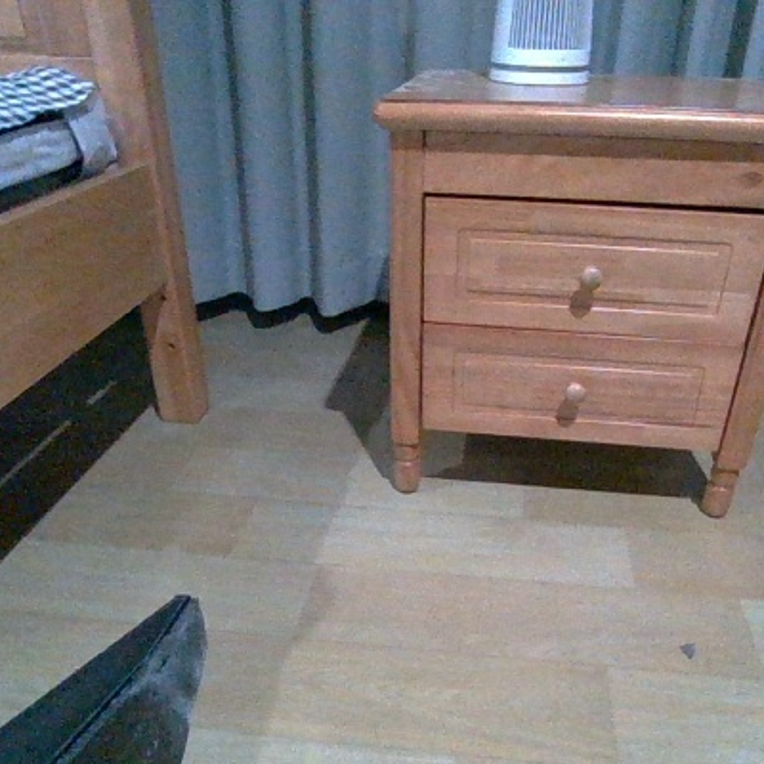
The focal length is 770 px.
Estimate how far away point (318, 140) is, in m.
1.200
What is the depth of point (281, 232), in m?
1.321
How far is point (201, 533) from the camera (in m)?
0.946
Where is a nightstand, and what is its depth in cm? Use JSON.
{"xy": [600, 239], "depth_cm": 80.8}
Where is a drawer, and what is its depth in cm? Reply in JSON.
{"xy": [642, 272], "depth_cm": 82.0}
